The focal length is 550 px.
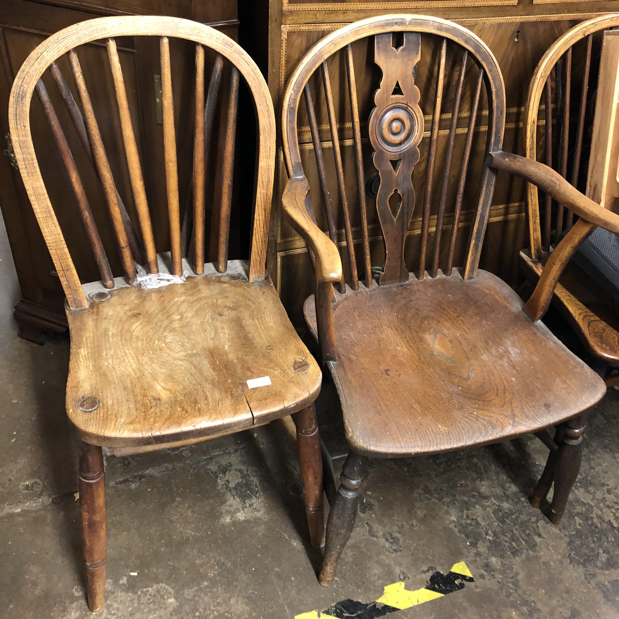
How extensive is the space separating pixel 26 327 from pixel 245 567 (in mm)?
1130

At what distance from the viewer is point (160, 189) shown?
1.51 meters

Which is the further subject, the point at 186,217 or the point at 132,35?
the point at 186,217

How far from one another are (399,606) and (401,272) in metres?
0.78

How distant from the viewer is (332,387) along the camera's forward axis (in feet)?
4.92

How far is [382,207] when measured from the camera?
1333 mm

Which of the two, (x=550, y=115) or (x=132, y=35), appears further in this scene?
(x=550, y=115)

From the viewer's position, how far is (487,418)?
1051mm

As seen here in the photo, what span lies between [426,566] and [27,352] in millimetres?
1434

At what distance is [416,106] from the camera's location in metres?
1.29

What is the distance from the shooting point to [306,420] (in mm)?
1126

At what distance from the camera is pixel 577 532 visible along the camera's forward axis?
1.40 metres

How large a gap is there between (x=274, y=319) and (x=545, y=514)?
0.90m

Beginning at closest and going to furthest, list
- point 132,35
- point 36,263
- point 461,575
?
1. point 132,35
2. point 461,575
3. point 36,263

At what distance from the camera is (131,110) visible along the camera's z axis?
1.38 metres

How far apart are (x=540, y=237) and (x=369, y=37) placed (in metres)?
0.70

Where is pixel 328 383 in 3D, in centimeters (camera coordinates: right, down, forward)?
(4, 16, 121)

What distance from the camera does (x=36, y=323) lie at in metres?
1.83

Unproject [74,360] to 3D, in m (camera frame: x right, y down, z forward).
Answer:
(-0.46, 0.10, 1.06)

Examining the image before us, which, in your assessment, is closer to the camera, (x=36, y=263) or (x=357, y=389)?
(x=357, y=389)

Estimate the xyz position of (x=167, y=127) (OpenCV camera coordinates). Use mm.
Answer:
(-300, -386, 1158)

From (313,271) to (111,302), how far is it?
46 cm

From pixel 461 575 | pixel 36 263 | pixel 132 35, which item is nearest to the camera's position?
pixel 132 35
